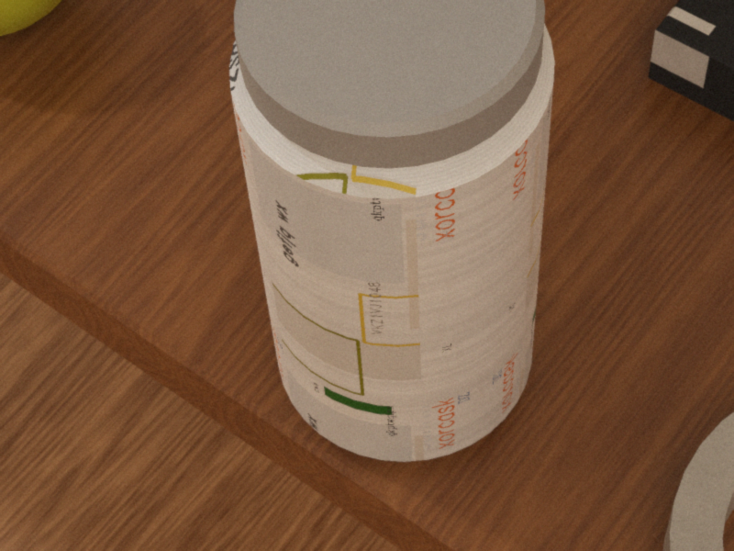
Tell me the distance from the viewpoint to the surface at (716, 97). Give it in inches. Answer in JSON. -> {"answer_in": 21}
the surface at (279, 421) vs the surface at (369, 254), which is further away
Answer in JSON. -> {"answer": "surface at (279, 421)"}
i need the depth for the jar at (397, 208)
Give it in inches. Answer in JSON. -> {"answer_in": 15}
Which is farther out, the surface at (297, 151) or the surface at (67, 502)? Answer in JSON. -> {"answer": "surface at (67, 502)"}
